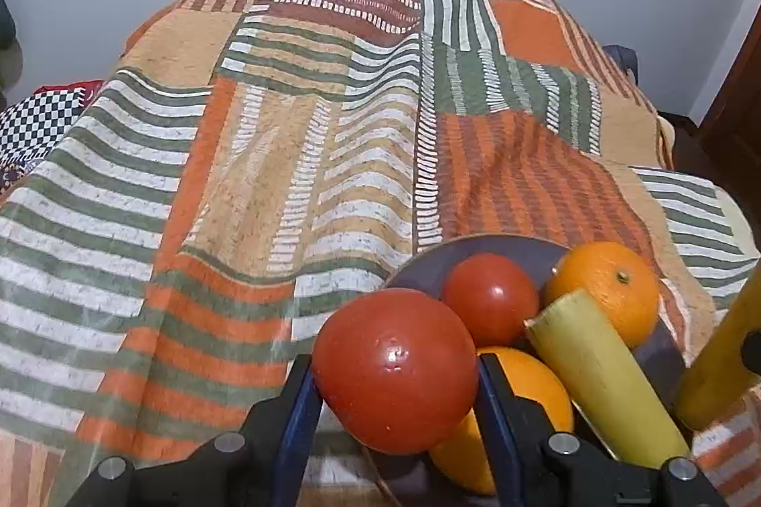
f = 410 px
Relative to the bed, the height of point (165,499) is 11.6 centimetres.
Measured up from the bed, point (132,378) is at 2.5 centimetres.
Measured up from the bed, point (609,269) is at 5.5 centimetres.
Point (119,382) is 2.8 centimetres above the bed.
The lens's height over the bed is 19.9 centimetres.
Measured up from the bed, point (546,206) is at 0.0 centimetres.
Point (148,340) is 2.3 centimetres above the bed.
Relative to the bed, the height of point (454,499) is 2.5 centimetres.
